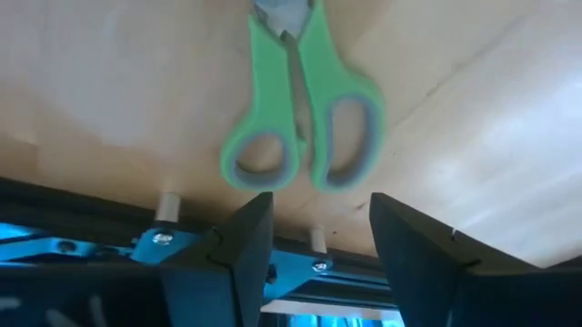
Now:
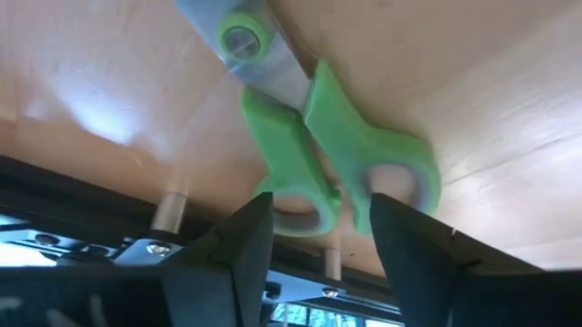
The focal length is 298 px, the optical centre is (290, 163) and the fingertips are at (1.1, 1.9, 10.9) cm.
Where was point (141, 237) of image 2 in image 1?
[147, 229]
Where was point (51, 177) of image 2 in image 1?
[67, 196]
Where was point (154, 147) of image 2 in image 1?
[151, 150]
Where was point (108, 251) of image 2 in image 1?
[119, 250]
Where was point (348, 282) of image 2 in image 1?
[335, 260]
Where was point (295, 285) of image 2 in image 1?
[288, 264]
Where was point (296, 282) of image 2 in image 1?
[289, 260]
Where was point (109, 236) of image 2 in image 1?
[119, 239]
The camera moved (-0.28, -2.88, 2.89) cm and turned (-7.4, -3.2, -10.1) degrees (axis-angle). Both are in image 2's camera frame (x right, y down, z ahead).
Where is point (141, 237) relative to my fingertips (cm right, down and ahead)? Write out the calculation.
Same point in image 1: (147, 229)
Lens distortion: small
With the camera's turn undone = (147, 229) rotated by (7.4, 3.2, 10.1) degrees = (163, 165)
Disparity in y = 165 − 237 = -72 px
Pixels from centre = 165 − 163 = 2 px
Depth = (focal length × move down − pixels from centre × move ahead) / disparity = (298 × (-2.88) − 2 × 2.89) / (-72) = (-858.24 − 5.78) / (-72) = -864.02 / (-72) = 12.0 cm
Right of the camera = (x − centre x) × depth / focal length = (141 − 290) × 12.0 / 298 = -6.0 cm
Down from the camera = (y − centre y) × depth / focal length = (237 − 163) × 12.0 / 298 = 3.0 cm
Offset = (right, down, depth) − fingertips = (-6.0, 3.0, 12.0) − (1.1, 1.9, 10.9) = (-7.1, 1.1, 1.1) cm
Between the fingers? no
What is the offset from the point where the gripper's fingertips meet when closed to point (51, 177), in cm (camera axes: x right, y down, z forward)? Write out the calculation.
Same point in image 1: (67, 196)
Lens distortion: small
With the camera's turn undone = (67, 196) rotated by (7.4, 3.2, 10.1) degrees = (92, 120)
Disparity in y = 120 − 177 = -57 px
Pixels from centre = 120 − 163 = -43 px
Depth = (focal length × move down − pixels from centre × move ahead) / disparity = (298 × (-2.88) − (-43) × 2.89) / (-57) = (-858.24 − (-124.27)) / (-57) = -733.97 / (-57) = 12.9 cm
Right of the camera ≈ -10.5 cm
Down from the camera ≈ 0.6 cm
Offset = (right, down, depth) − fingertips = (-10.5, 0.6, 12.9) − (1.1, 1.9, 10.9) = (-11.6, -1.3, 2.0) cm
Between the fingers? no
